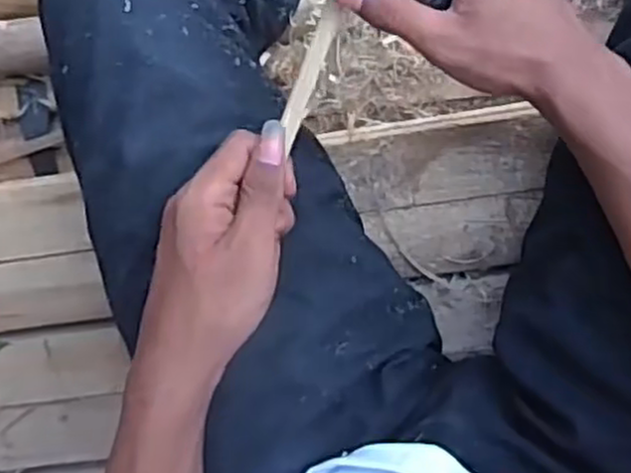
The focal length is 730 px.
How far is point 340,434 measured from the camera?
42.7cm

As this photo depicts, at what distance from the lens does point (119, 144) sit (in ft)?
1.382

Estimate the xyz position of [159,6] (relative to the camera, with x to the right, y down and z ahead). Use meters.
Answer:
(-0.087, -0.131, 0.423)

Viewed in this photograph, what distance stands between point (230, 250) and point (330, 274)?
8.9 centimetres

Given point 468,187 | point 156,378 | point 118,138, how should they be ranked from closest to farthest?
point 156,378 < point 118,138 < point 468,187

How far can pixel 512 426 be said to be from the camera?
42.3 cm

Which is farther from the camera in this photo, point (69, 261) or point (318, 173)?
point (69, 261)

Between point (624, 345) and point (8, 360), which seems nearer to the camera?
point (624, 345)

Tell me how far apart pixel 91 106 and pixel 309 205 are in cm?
13.1

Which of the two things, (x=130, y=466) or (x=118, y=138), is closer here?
(x=130, y=466)

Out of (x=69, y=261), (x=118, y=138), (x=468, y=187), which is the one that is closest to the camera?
(x=118, y=138)

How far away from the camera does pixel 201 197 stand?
14.58 inches

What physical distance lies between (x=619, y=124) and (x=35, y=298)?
1.391 feet

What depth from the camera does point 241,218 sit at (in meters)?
0.368

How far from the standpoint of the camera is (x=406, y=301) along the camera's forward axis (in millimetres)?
469

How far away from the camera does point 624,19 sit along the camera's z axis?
15.70 inches

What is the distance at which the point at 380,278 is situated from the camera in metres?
0.455

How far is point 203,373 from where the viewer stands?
0.371m

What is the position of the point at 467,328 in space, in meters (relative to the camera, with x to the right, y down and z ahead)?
(0.107, 0.064, 0.517)

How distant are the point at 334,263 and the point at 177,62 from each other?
0.477 feet

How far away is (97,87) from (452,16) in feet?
0.659

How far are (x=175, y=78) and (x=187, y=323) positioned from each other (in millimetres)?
143

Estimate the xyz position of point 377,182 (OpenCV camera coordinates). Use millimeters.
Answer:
(41, -36, 481)
